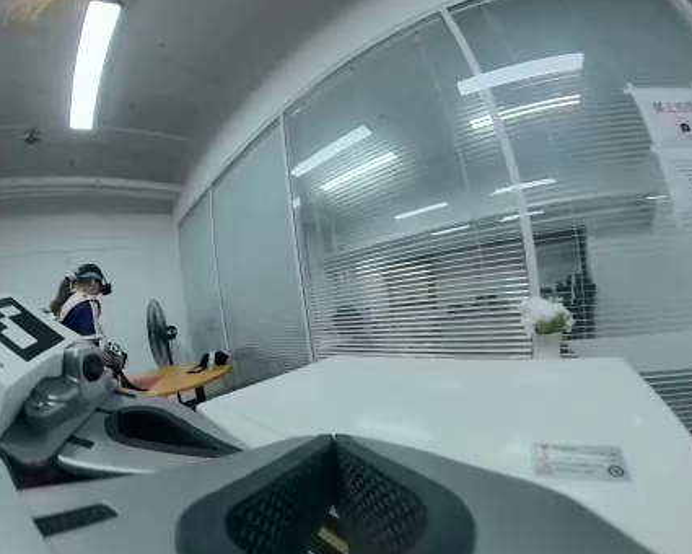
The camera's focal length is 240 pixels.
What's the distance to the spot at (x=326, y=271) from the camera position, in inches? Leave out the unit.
49.6
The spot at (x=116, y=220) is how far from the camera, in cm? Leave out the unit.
234.9
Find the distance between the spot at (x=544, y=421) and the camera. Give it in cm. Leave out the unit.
11.9
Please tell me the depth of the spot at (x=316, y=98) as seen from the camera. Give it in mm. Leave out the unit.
1300
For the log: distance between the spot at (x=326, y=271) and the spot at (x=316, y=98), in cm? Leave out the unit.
100.9
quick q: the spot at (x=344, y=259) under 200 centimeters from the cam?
Yep
